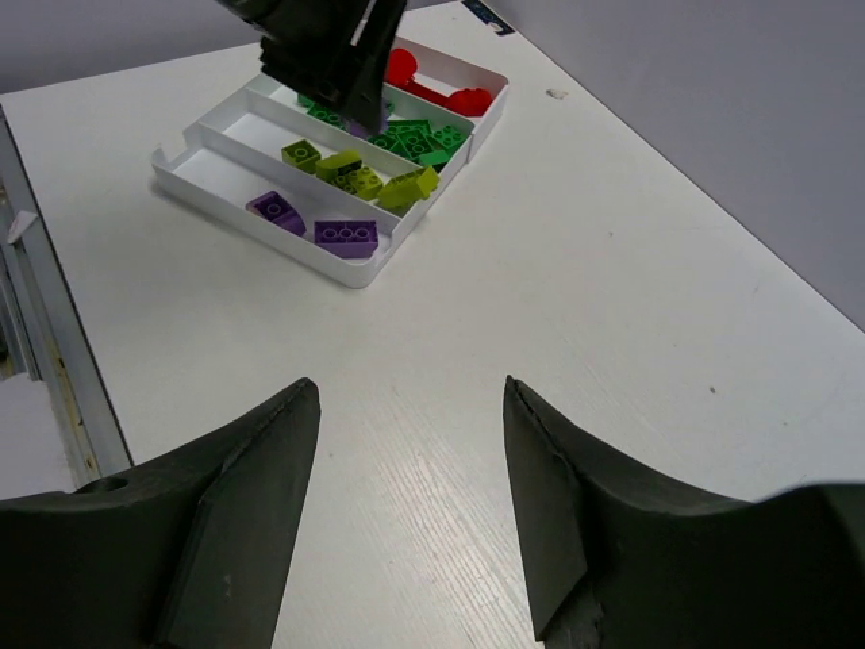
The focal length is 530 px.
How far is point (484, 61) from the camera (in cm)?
77.3
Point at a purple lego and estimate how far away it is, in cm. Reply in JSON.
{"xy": [353, 239], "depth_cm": 53.4}
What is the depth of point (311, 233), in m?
0.553
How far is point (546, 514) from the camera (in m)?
0.095
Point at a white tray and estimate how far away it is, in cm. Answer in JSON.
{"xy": [230, 162], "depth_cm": 59.5}
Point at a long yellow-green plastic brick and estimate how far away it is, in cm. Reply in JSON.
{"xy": [410, 188], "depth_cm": 54.4}
